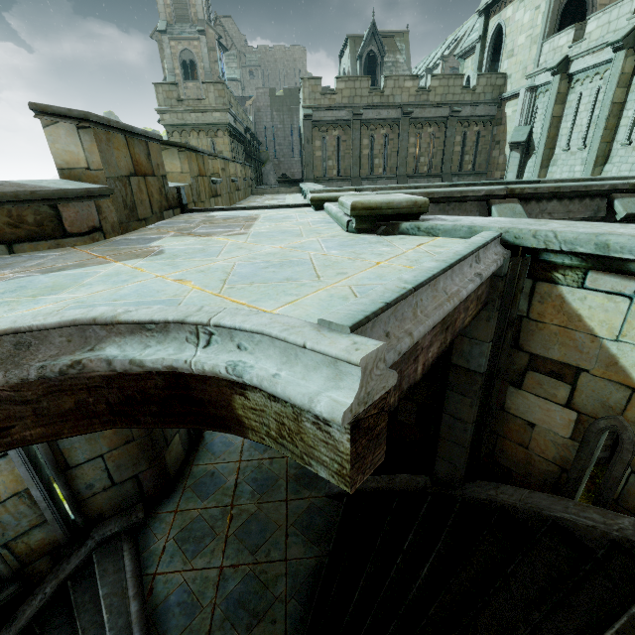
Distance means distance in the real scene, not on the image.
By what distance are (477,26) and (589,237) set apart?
30978 millimetres

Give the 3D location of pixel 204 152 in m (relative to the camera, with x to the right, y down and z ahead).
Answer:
(-3.21, -4.72, 9.06)

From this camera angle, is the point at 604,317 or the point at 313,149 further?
the point at 313,149

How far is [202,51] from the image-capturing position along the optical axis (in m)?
35.7

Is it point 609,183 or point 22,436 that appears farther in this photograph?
point 609,183

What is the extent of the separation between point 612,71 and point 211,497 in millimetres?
21163

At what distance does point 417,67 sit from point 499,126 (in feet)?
203

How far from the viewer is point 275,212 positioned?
6.47 meters

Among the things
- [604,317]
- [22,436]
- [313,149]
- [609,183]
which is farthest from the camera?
[313,149]

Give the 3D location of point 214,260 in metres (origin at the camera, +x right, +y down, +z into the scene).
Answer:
(-0.93, -0.52, 2.87)

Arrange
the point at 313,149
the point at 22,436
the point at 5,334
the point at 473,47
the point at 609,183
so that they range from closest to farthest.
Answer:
the point at 5,334
the point at 22,436
the point at 609,183
the point at 313,149
the point at 473,47

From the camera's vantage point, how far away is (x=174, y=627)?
4.00 meters

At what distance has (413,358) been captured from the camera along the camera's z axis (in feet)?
6.09

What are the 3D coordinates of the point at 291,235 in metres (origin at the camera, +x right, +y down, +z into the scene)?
(-0.32, -1.01, 3.92)

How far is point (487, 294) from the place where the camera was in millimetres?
3039

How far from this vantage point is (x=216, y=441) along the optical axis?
6.83 meters

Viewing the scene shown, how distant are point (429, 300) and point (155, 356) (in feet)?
5.07

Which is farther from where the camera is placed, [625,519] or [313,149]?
[313,149]

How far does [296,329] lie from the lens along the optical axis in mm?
1379

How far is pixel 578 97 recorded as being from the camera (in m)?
15.6

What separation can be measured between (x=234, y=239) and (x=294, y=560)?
461 centimetres

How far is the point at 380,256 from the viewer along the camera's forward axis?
278 centimetres

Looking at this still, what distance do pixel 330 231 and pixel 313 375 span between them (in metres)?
3.09
